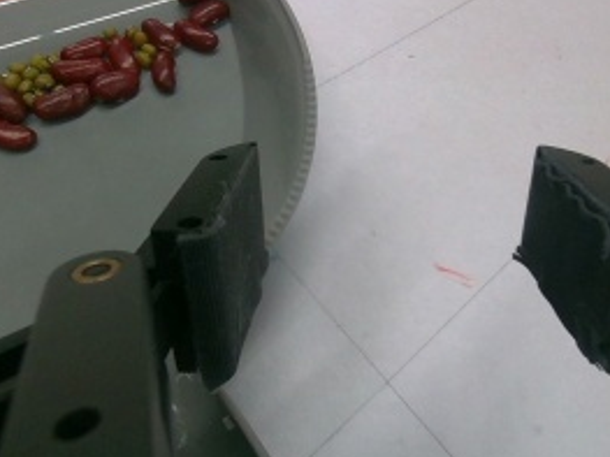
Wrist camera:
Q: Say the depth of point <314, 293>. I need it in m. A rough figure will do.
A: Depth: 0.15 m.
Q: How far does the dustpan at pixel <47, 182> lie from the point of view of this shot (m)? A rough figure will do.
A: Roughly 0.16 m from the viewpoint.
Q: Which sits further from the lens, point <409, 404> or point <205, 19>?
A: My answer is point <205, 19>.
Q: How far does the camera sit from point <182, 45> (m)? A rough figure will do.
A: Its depth is about 0.19 m.
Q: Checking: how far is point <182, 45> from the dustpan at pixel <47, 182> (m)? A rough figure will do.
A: About 0.07 m apart.
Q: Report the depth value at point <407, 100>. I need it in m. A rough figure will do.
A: 0.19 m from the camera.
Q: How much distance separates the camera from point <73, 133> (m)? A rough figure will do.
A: It's about 0.17 m away.
